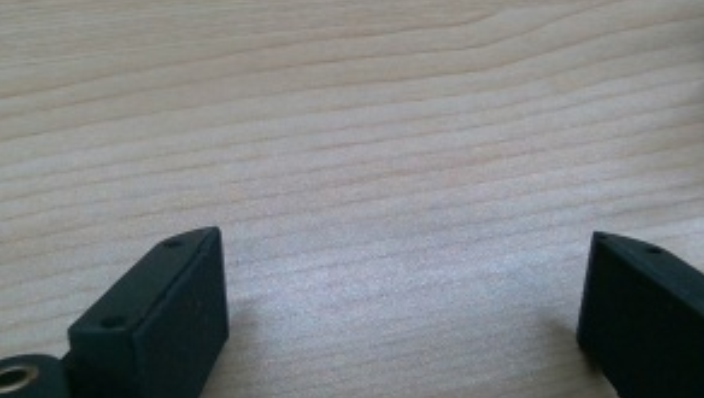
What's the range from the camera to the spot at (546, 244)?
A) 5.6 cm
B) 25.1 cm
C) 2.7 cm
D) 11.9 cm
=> D)
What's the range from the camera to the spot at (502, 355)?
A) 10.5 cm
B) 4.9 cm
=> A)
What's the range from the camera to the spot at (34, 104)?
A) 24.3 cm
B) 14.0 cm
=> B)
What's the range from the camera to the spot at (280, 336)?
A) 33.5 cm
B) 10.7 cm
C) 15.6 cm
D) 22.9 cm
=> B)
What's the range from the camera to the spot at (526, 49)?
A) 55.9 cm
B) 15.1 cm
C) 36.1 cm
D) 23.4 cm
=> B)
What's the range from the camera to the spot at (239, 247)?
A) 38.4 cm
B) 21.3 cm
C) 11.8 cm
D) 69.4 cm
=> C)
